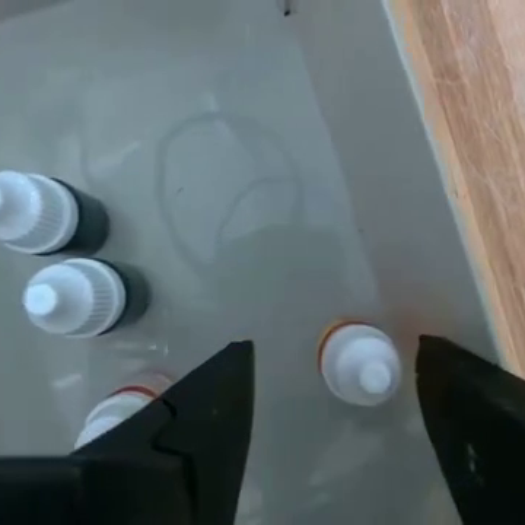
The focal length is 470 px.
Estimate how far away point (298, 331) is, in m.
0.13
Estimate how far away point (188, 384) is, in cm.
8.0
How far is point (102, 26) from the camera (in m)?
0.13
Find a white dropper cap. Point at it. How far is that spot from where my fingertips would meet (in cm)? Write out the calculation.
Where the fingertips would meet: at (332, 350), depth ≈ 11.0 cm
White dropper cap: at (19, 203), depth ≈ 9.5 cm
Forward = object depth − fingertip depth = 9.5 − 11.0 = -1.5 cm
Right of the fingertips ≈ -6.5 cm
Down from the fingertips ≈ -3.2 cm
Distance = √(forward² + right² + down²) = √((-1.5)² + (-6.5)² + (-3.2)²) = 7.4 cm
